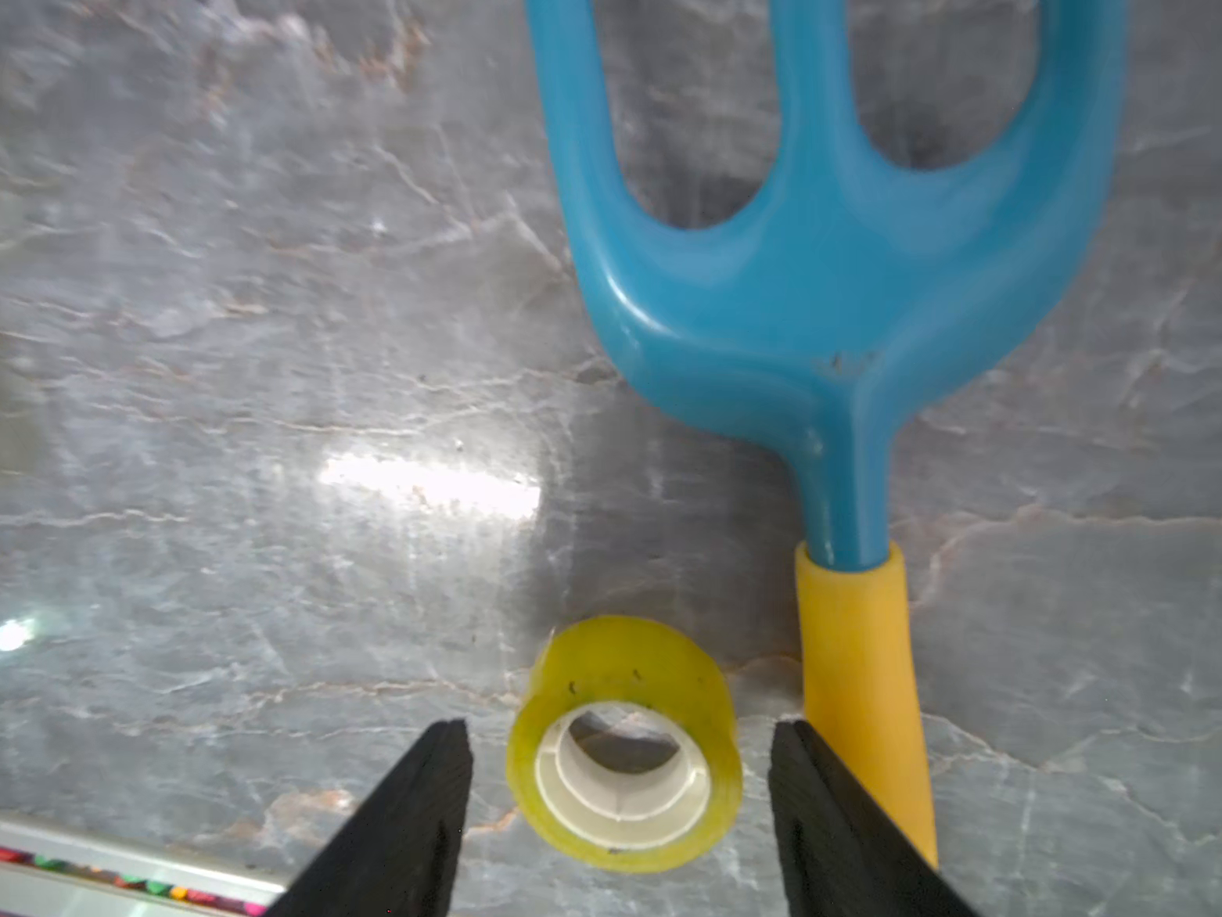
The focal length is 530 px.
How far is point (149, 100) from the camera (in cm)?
9.6
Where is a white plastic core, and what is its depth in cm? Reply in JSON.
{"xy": [623, 810], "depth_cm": 11.5}
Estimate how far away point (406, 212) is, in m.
0.097
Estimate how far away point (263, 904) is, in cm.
15.8
